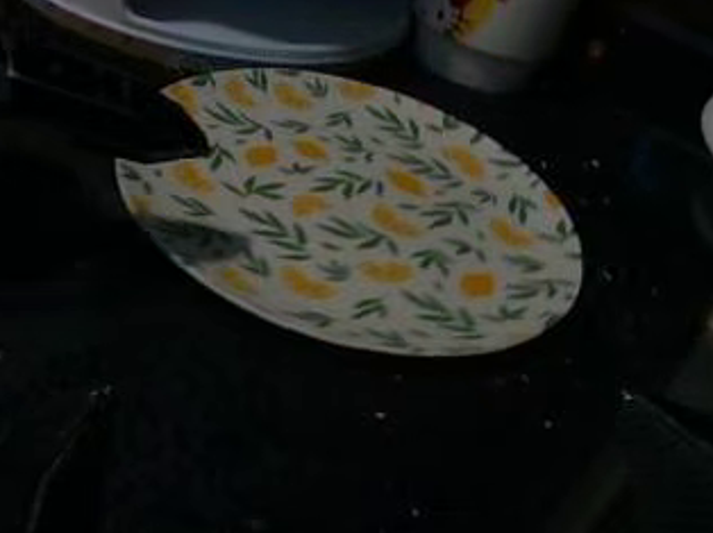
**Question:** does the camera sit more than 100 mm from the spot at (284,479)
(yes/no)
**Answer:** Yes

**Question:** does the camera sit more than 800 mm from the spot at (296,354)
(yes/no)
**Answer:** No

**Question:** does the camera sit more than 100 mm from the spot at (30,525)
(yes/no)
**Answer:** No

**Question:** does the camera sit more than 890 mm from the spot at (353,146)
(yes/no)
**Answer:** No

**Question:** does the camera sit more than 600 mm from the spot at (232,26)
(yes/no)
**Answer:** No

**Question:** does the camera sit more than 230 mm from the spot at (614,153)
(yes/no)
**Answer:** Yes

